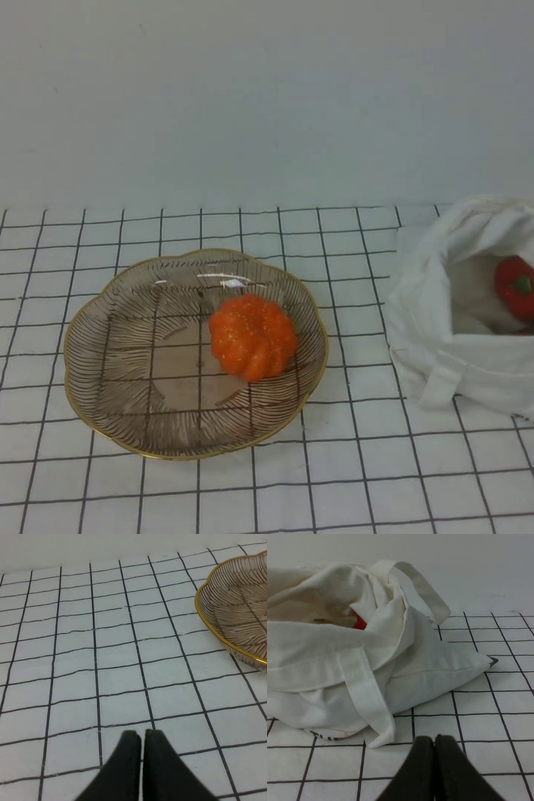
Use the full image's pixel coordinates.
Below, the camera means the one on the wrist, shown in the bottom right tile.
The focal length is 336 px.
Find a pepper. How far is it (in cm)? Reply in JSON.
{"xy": [359, 623], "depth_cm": 38.6}
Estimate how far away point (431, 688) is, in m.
0.357
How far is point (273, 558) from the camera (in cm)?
49.2
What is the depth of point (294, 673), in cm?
27.8
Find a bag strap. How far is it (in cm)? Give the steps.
Pixel: (368, 697)
Edge pixels: (351, 649), (384, 744)
Apparent size = √((384 - 351)² + (744 - 649)²) = 101 px
True size ≈ 9.5 cm
Distance from the camera = focal length × true size / apparent size = 336 × 9.5 / 101 = 31.6 cm
